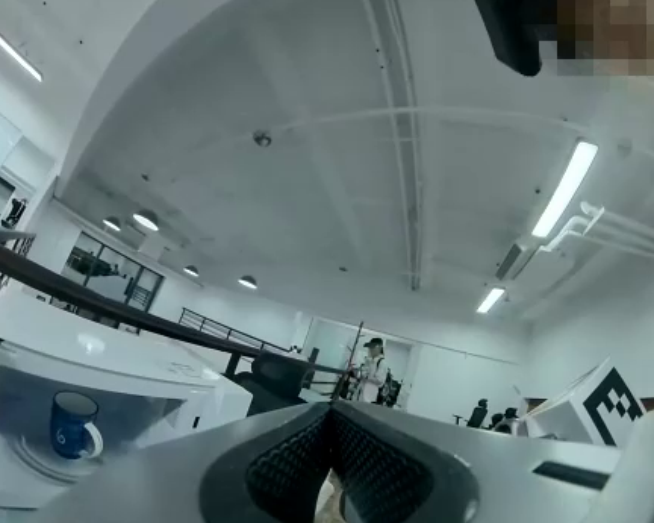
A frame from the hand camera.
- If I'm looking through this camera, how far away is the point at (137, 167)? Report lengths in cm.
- 349.7cm
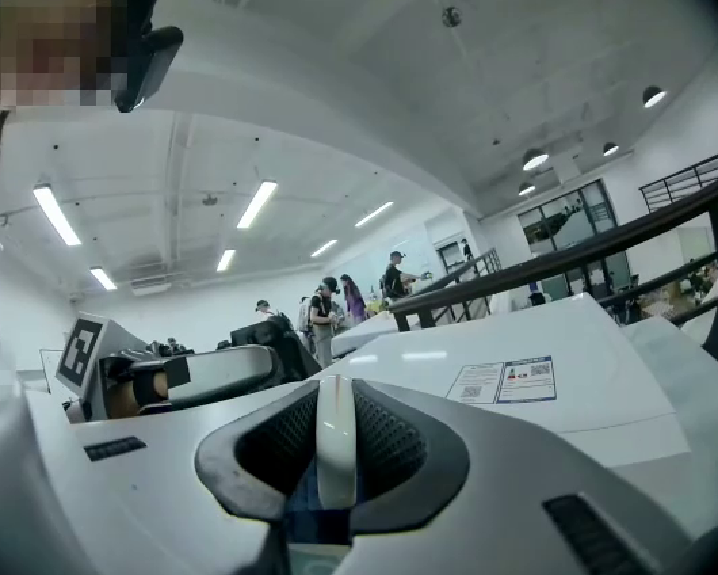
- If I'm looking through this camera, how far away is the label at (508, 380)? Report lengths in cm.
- 15.3cm
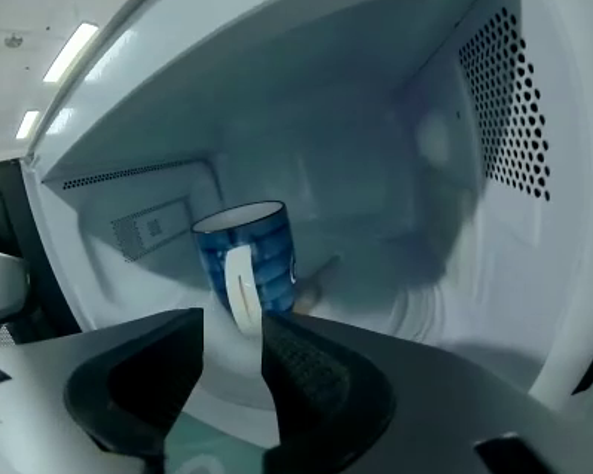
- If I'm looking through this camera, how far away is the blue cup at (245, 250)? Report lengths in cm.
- 13.9cm
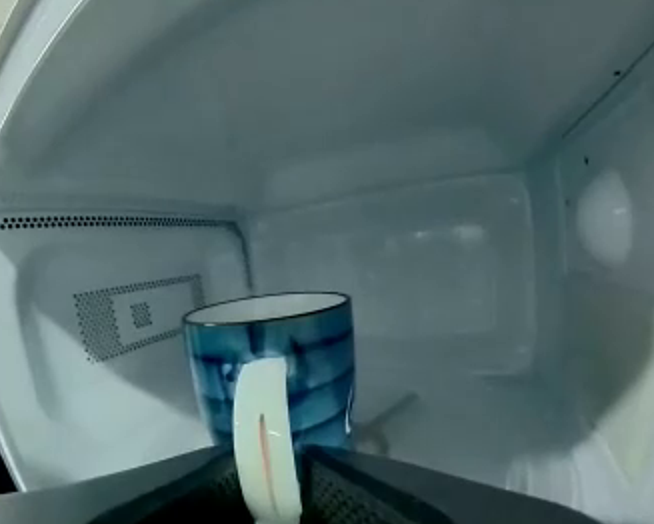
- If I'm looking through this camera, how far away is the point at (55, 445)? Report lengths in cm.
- 12.3cm
